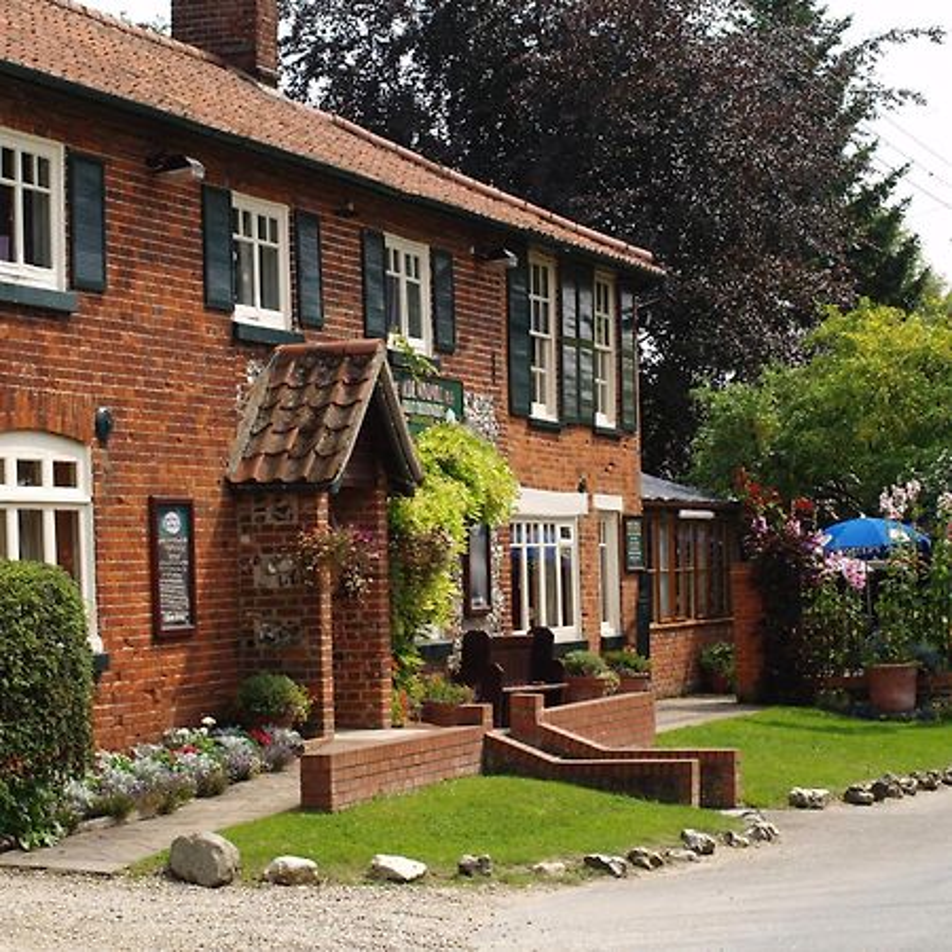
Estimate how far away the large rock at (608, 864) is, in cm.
1483.6
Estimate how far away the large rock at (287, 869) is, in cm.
1344.5
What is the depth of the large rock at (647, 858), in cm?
1519.5
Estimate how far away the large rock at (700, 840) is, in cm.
1604.7
